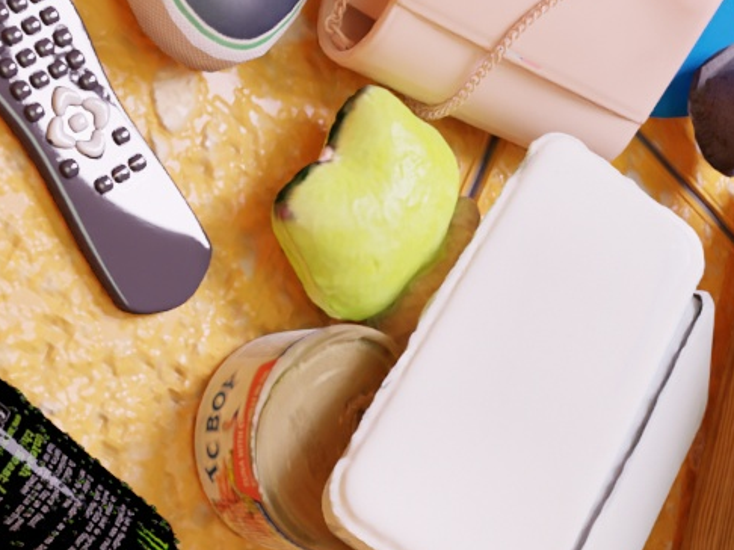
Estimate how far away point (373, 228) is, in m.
0.53
